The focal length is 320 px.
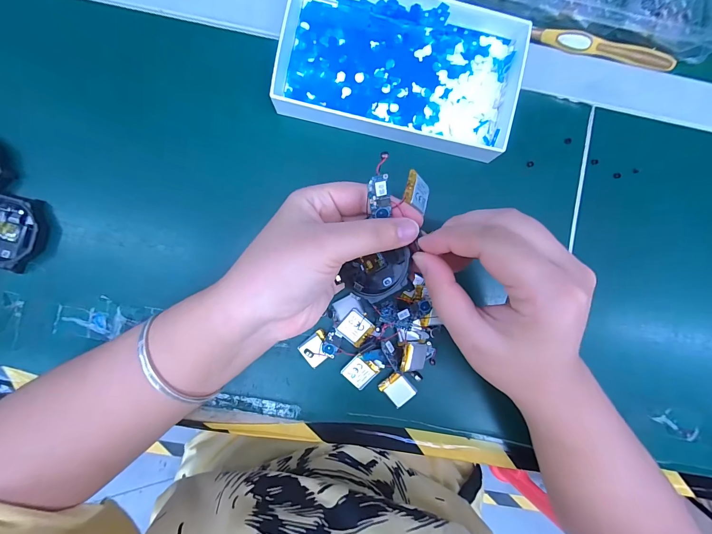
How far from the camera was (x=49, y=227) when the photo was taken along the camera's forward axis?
0.244m

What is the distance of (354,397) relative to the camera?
252mm

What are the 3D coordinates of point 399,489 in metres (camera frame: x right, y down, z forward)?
(0.040, 0.205, 0.298)

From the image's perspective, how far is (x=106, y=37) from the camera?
0.458 metres

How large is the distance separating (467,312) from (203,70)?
654mm

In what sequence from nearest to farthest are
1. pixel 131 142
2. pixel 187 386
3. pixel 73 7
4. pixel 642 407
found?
pixel 187 386
pixel 642 407
pixel 73 7
pixel 131 142

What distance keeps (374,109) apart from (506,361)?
0.203m

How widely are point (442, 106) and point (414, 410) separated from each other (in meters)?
0.239

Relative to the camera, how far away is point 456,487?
0.359 metres

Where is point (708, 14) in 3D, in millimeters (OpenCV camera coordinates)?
(293, -210, 269)

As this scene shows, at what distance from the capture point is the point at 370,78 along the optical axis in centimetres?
25.5

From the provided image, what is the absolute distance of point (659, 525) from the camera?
0.203m

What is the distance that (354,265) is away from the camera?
216mm

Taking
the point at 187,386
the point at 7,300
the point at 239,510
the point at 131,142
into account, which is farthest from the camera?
the point at 131,142

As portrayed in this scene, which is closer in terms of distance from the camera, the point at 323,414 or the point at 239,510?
the point at 239,510

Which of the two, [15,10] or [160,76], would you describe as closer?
[15,10]

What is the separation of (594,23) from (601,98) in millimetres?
67

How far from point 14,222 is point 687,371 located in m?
0.540

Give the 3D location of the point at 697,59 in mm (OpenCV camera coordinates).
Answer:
(297, -180, 282)

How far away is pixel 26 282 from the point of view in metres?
0.241

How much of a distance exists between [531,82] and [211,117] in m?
0.572

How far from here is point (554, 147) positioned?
270 millimetres

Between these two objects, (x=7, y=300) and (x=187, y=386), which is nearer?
(x=187, y=386)
